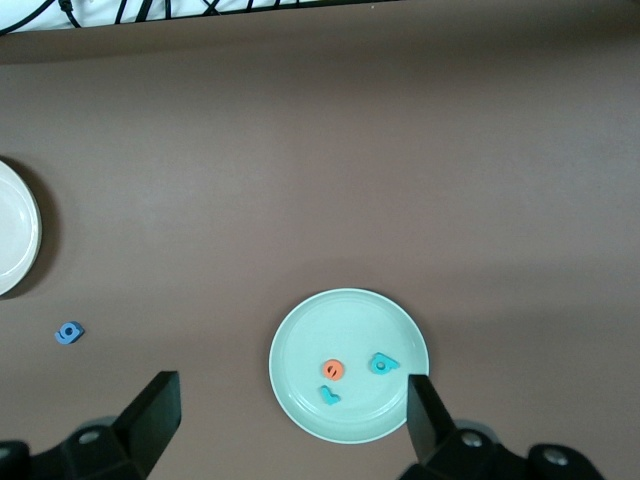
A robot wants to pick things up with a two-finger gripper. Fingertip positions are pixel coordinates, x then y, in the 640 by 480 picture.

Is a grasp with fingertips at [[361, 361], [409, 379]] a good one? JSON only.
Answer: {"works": true}

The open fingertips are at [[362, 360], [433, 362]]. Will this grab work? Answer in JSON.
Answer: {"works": true}

